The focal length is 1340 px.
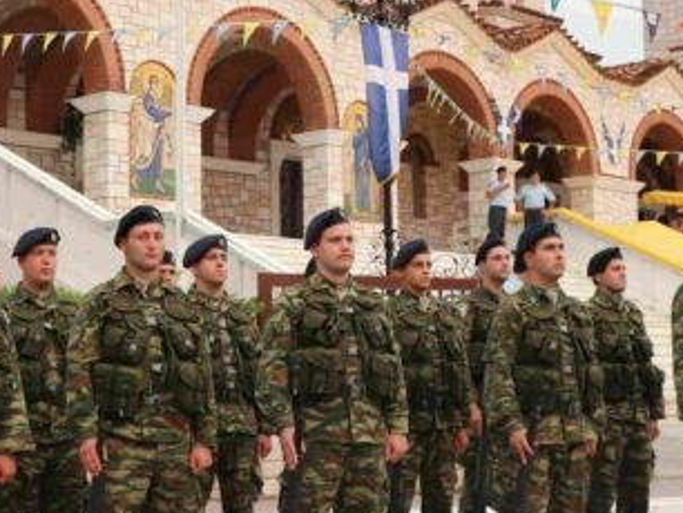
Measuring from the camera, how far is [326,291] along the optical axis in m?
6.41

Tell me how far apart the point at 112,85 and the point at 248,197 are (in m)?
6.90

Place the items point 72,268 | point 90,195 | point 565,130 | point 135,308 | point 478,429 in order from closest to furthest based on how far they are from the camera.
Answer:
1. point 135,308
2. point 478,429
3. point 72,268
4. point 90,195
5. point 565,130

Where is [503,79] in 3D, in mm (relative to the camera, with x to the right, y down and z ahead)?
(3020, -3333, 25326)

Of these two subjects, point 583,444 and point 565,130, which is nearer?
point 583,444

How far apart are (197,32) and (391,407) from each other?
1439cm

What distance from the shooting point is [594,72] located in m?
27.4

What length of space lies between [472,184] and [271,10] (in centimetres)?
635

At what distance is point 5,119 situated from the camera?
21543 millimetres

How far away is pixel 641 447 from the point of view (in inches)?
322

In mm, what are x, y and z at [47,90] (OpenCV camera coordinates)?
(-4874, -2762, 21922)

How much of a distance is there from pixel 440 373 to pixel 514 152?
19626mm

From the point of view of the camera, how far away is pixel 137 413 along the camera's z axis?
19.2 feet

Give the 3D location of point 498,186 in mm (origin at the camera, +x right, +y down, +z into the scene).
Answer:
(2764, -1245, 23865)

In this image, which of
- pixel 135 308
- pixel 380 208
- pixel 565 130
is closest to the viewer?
pixel 135 308

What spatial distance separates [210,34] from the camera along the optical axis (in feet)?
66.2

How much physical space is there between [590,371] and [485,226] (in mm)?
18208

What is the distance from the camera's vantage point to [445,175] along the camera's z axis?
28345mm

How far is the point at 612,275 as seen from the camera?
8351mm

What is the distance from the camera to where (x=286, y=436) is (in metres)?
6.03

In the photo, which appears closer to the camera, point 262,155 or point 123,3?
point 123,3

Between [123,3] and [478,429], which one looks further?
[123,3]

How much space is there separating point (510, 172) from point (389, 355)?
19074 millimetres
